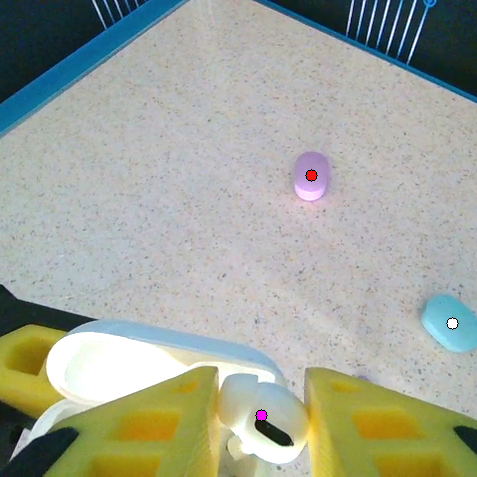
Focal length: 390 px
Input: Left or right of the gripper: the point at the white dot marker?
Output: right
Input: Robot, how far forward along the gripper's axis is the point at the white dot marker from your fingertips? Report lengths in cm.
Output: about 23 cm
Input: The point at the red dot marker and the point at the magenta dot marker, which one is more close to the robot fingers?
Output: the point at the magenta dot marker
